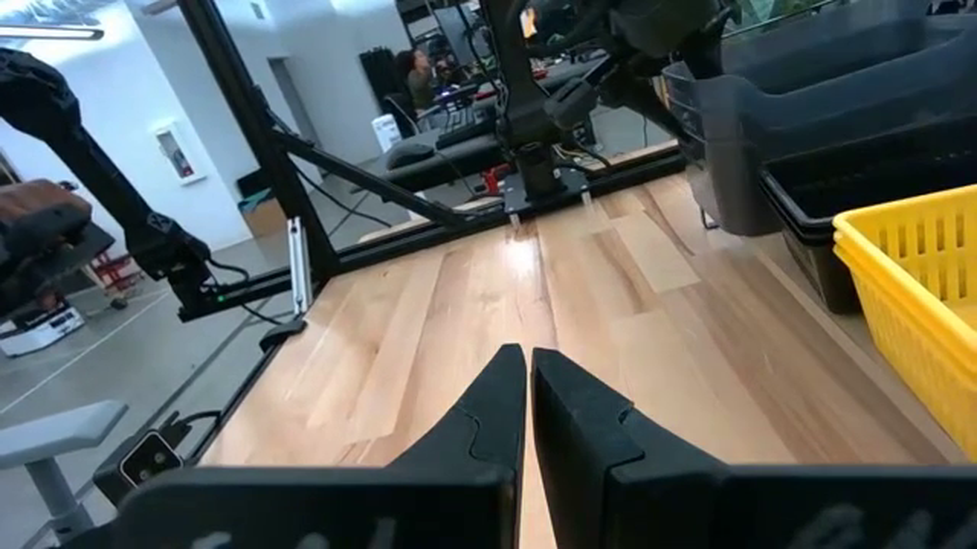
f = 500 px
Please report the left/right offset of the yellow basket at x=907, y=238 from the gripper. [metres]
right 0.185 metres
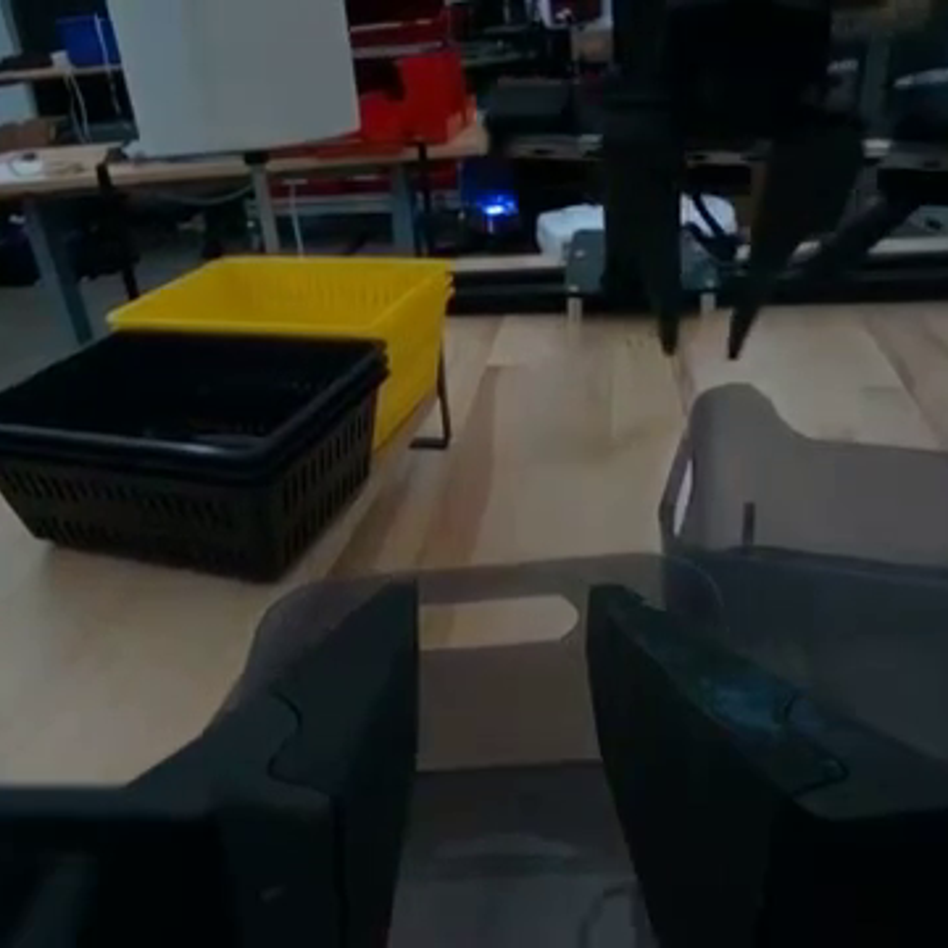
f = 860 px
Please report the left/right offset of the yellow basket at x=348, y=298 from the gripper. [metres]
left 0.066 metres
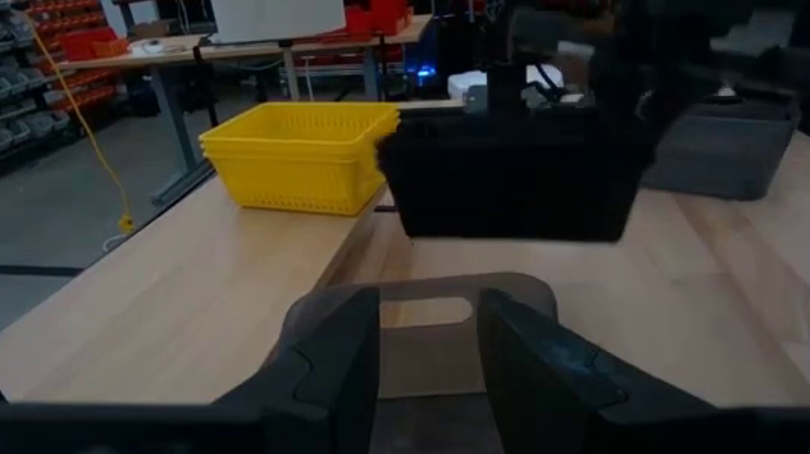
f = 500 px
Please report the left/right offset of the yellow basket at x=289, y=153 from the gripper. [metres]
left 0.098 metres
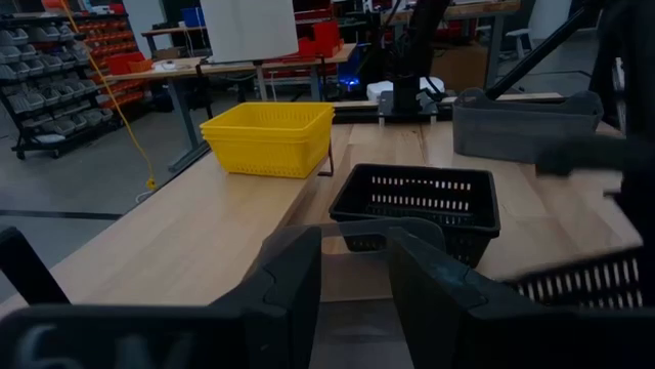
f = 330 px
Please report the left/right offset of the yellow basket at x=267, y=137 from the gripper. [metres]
left 0.088 metres
